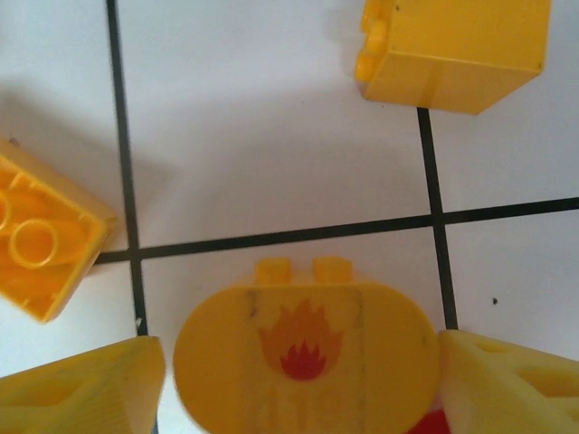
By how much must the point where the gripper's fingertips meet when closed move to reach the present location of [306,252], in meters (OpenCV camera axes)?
(0.003, -0.024, 0.023)

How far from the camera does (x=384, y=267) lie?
0.379ft

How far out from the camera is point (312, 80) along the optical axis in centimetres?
11.8

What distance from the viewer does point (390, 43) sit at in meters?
0.088

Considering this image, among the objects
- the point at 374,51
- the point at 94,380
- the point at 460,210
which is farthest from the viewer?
the point at 460,210

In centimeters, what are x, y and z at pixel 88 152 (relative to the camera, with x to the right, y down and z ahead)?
(-6.7, -2.3, 11.8)

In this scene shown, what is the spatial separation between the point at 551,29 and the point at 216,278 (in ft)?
0.453

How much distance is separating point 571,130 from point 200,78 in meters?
0.124

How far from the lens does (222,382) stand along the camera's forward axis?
0.084 meters

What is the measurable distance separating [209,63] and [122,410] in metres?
0.103

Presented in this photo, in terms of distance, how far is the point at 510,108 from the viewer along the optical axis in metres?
0.117

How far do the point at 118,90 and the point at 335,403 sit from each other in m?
0.116

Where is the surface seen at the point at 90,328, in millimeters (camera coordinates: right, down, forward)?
(-65, 35, 116)

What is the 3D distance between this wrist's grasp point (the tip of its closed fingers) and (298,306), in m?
0.017

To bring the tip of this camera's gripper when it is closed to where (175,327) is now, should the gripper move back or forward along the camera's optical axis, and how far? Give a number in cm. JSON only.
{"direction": "forward", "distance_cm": 2.3}

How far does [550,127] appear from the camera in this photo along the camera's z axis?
0.382ft

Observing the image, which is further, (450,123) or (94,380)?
(450,123)

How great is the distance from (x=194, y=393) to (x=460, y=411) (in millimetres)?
61

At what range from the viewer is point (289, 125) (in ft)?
0.387

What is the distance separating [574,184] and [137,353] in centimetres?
13.9

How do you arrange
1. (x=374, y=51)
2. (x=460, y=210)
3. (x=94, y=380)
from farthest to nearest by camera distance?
(x=460, y=210), (x=374, y=51), (x=94, y=380)

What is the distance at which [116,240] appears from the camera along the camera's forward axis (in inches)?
4.62

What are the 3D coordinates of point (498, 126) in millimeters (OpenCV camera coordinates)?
(69, -31, 117)

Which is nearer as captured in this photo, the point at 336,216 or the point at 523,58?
the point at 523,58

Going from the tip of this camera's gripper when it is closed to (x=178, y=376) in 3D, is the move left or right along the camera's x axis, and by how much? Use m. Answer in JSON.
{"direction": "left", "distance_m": 0.028}

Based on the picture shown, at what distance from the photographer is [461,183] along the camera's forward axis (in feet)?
0.381
